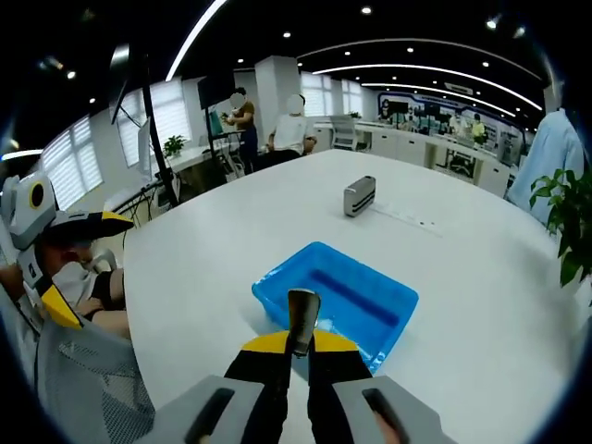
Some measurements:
Operator: Camera distance of the spot at pixel (197,317)? In metres, please.
Robot: 0.25
Operator: Of the spot at pixel (226,256) and the spot at pixel (253,166), which lies nearer to the camera?
Robot: spot at pixel (226,256)
Operator: How far into the scene is the spot at pixel (222,164), counting from the camera? In metres, please.
Robot: 1.97
Operator: distance from camera to the spot at pixel (376,148)? In metres, please.
Robot: 2.24
Operator: Is the spot at pixel (269,290) set back farther from the camera than the spot at pixel (219,167)?
Robot: Nope.
